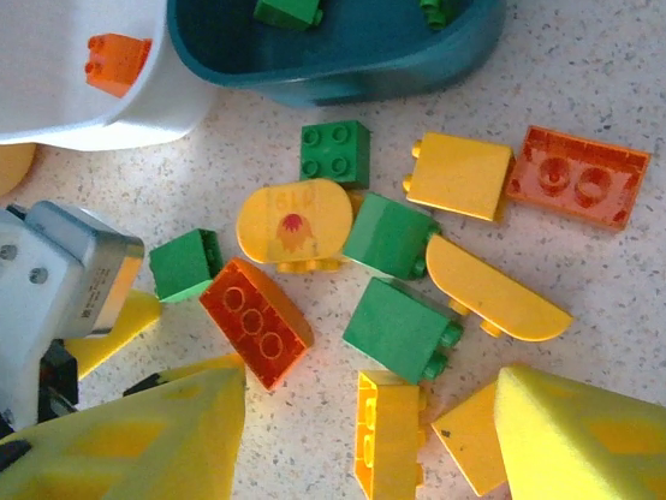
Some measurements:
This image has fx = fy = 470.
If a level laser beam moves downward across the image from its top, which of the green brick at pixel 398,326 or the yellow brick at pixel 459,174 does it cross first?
the yellow brick

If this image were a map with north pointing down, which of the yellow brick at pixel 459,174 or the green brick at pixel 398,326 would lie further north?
the green brick

